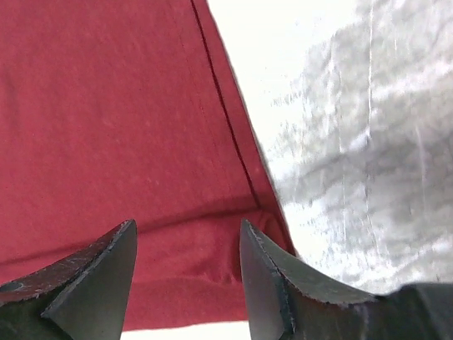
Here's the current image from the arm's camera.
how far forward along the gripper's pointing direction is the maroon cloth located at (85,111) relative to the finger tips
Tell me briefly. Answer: The maroon cloth located at (85,111) is 11.3 centimeters ahead.
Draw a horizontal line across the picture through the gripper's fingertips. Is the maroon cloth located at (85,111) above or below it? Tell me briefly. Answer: The maroon cloth located at (85,111) appears above the gripper's fingertips in the picture.
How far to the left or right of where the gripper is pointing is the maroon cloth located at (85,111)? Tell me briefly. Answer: Roughly 7.8 centimeters to the left.
